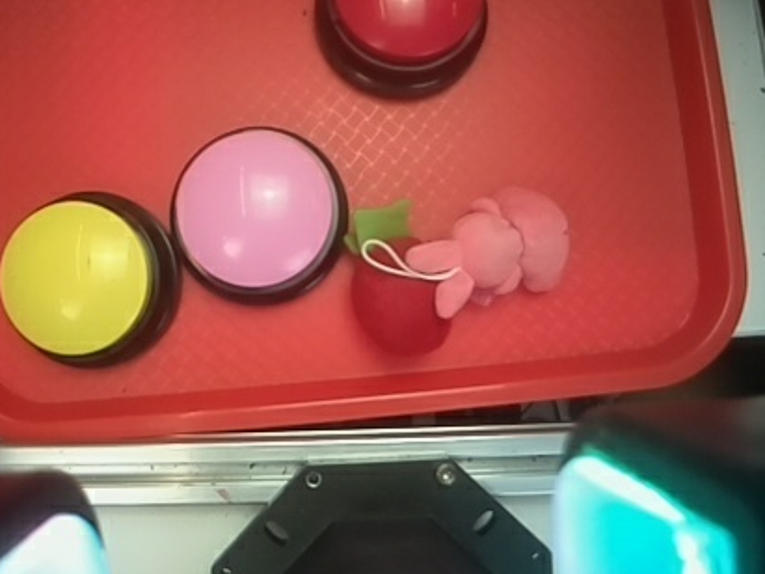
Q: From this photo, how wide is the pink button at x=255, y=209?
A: 8.1 cm
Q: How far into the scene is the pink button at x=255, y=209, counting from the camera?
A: 27.6 cm
